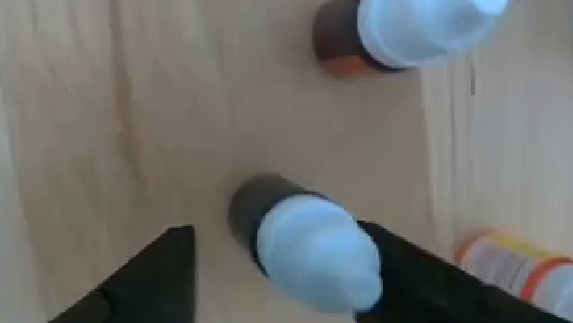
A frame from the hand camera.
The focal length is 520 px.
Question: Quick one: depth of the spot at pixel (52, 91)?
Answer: Around 10.2 cm.

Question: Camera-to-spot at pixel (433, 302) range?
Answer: Around 7.4 cm.

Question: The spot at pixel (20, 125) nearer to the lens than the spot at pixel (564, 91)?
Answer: Yes.

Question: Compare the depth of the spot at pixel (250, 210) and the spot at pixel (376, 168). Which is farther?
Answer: The spot at pixel (376, 168).

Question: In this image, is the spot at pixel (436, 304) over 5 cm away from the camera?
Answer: Yes.

